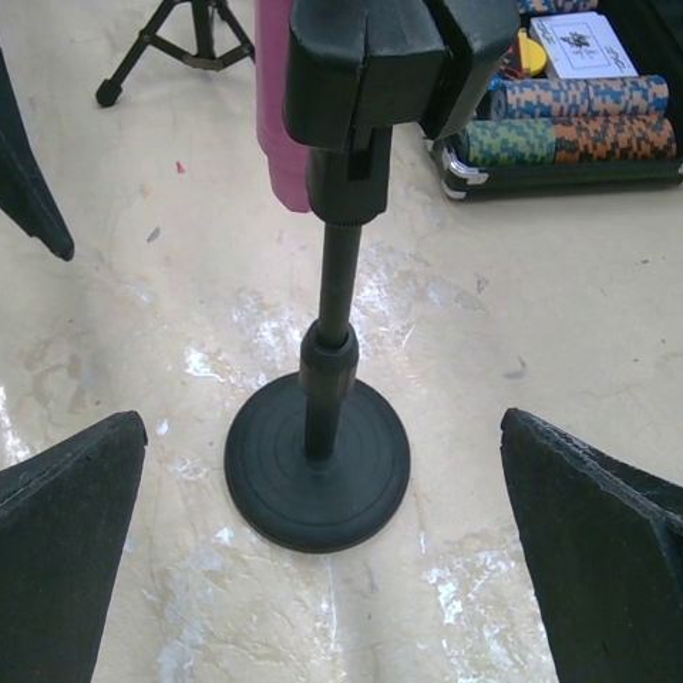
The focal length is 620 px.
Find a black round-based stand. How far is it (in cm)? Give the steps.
Pixel: (316, 504)
Edges: (225, 455), (409, 475)
Apparent span = sqrt((409 - 225)^2 + (475 - 455)^2) = 185 px
Actual span ≈ 10.8 cm
Distance from the camera = focal length * actual span / apparent span = 620 * 10.8 / 185 = 36.2 cm
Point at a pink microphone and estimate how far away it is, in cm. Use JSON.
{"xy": [278, 155], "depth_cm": 21.1}
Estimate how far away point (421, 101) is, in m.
0.113
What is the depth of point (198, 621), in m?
0.325
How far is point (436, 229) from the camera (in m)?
0.463
